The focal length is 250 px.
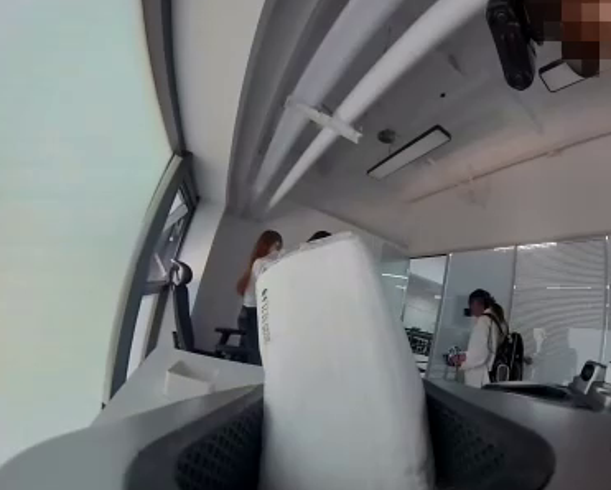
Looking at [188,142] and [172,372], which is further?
[188,142]

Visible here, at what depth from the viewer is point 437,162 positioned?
127.95 inches

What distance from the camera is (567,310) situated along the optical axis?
1664 mm

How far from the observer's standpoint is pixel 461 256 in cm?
326.4

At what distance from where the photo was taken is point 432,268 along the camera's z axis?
379.1 centimetres

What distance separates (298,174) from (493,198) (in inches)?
114.09

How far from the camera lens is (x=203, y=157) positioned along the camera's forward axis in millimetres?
1559

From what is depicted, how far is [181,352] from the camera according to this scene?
951mm

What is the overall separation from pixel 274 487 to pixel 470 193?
4.288 meters

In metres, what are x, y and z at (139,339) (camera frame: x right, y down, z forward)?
(-1.500, 0.800, 1.966)

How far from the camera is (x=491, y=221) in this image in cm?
288.1

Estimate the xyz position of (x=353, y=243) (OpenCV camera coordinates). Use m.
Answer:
(0.019, -0.001, 0.098)

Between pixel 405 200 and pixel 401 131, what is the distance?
6.367 ft

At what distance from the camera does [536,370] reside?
174.1 centimetres

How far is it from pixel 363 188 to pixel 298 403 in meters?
4.505

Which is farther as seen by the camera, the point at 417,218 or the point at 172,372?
the point at 417,218

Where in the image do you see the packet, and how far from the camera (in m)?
[336,375], 0.071 m

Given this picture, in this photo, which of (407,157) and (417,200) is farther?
(417,200)
